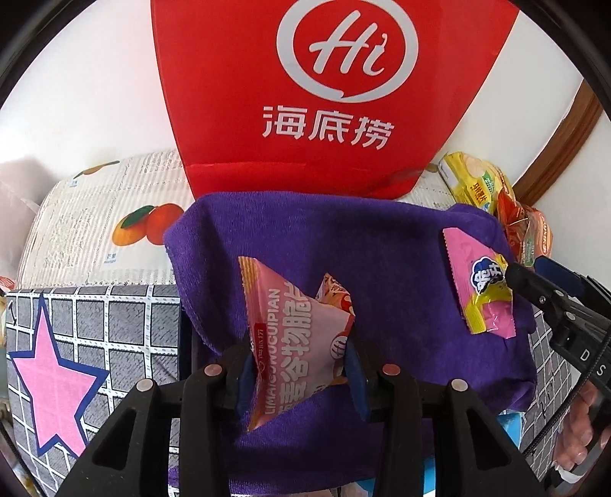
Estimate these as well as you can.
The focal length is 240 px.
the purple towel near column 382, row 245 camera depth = 20.1 centimeters
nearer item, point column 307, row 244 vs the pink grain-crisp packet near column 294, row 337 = the pink grain-crisp packet near column 294, row 337
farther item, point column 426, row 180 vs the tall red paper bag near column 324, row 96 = point column 426, row 180
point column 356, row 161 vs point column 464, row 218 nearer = point column 356, row 161
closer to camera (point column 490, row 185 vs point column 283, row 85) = point column 283, row 85
